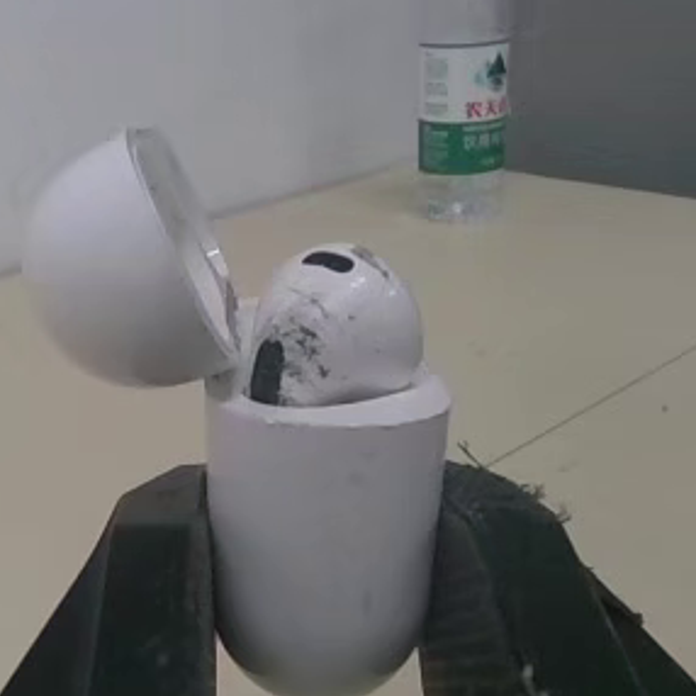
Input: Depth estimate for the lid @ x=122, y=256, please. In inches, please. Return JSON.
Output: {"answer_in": 2.7}
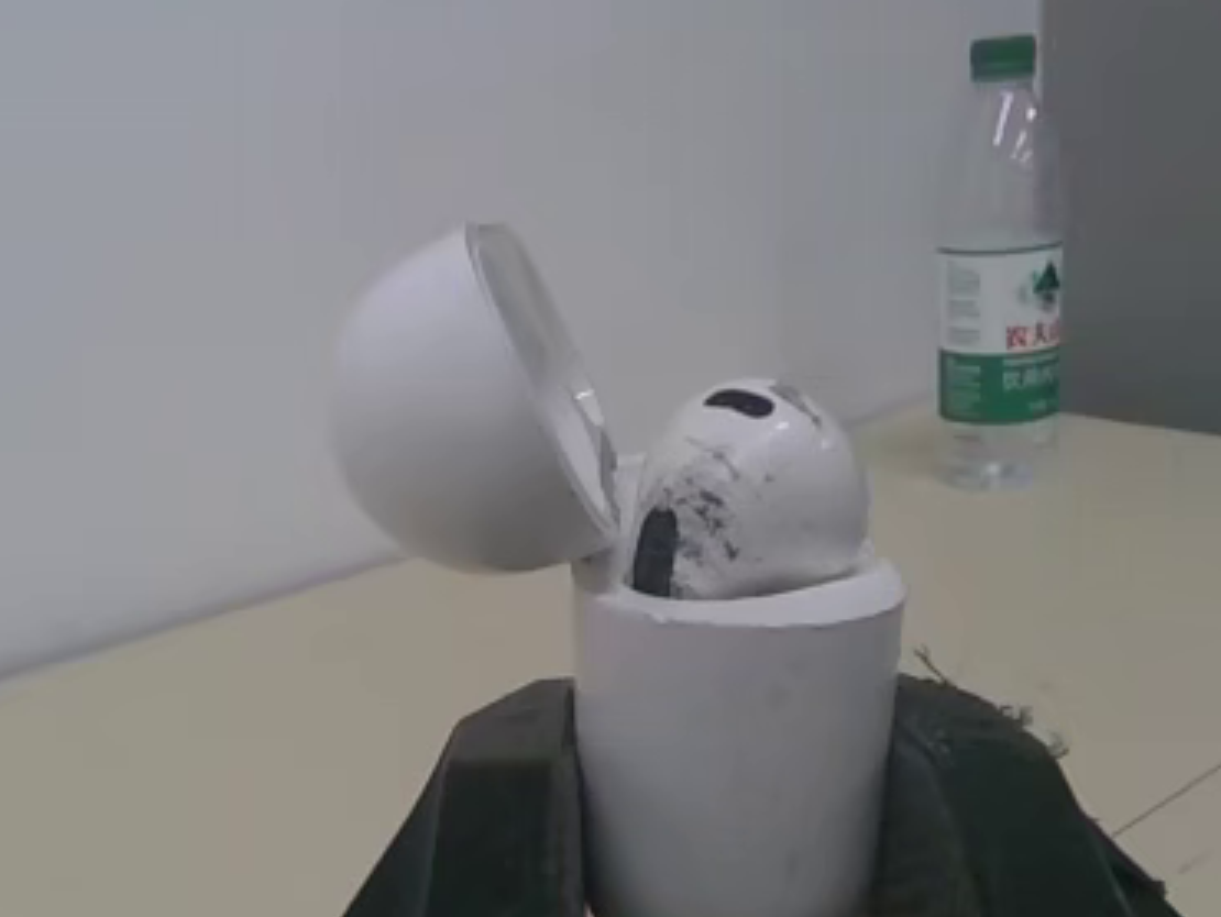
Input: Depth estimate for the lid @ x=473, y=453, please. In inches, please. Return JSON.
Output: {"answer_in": 2.9}
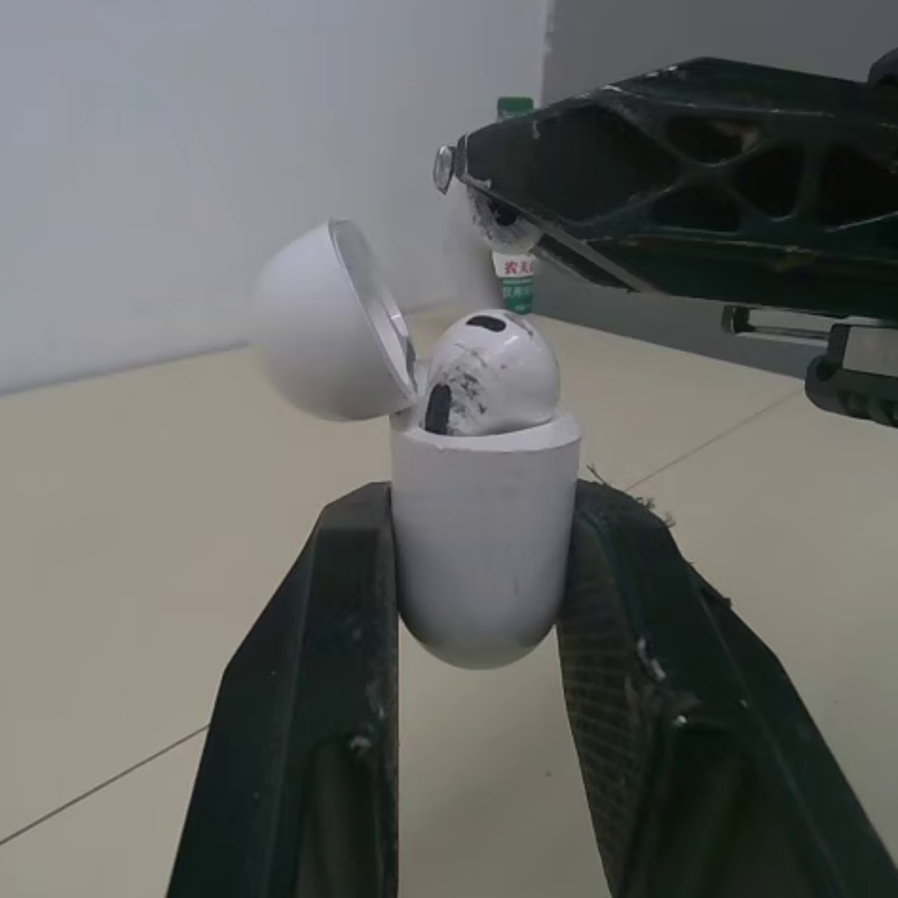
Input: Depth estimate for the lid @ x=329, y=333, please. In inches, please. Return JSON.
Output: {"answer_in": 2.8}
